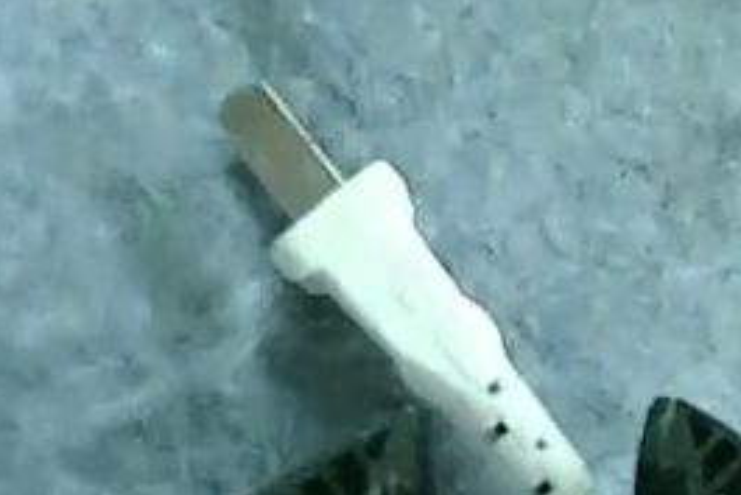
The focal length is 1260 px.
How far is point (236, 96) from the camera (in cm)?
14.1
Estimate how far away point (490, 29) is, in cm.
15.8
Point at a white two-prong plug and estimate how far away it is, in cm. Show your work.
Position in the image: (356, 250)
Opposite edges: (224, 115), (558, 425)
Size in the image = sqrt((558 - 224)^2 + (425 - 115)^2) = 456 px
Actual size: about 5.0 cm
Depth = focal length * actual size / size in the image = 1260 * 5.0 / 456 = 13.8 cm
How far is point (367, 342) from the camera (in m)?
0.143
